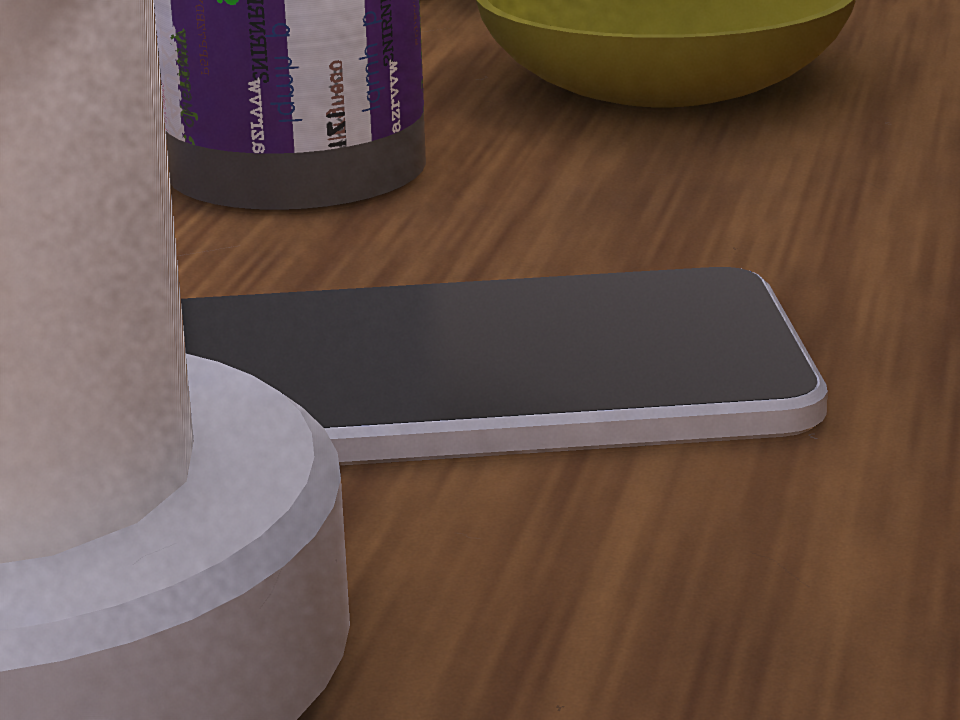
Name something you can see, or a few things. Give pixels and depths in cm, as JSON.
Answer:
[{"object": "phone", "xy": [524, 362], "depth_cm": 44.5}]

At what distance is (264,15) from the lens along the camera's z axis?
0.533m

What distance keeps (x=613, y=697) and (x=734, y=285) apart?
15.7 cm

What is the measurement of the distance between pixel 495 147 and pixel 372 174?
0.179ft

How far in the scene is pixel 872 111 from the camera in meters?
0.621

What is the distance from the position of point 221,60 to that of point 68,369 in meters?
0.242

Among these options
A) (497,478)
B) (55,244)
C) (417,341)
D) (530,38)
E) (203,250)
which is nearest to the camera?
(55,244)

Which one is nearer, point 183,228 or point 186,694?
point 186,694

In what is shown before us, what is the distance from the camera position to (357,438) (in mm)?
418

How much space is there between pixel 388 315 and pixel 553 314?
0.036 m

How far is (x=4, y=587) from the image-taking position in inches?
12.22

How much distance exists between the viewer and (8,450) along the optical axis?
311 mm

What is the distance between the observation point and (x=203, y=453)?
34.9 cm

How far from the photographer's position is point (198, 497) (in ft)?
1.097

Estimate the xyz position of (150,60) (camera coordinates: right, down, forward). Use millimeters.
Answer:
(-48, -44, 317)

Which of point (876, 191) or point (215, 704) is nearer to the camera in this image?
point (215, 704)

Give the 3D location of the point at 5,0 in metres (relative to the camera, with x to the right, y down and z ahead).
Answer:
(-0.063, -0.048, 0.287)

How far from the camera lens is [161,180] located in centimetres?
32.4
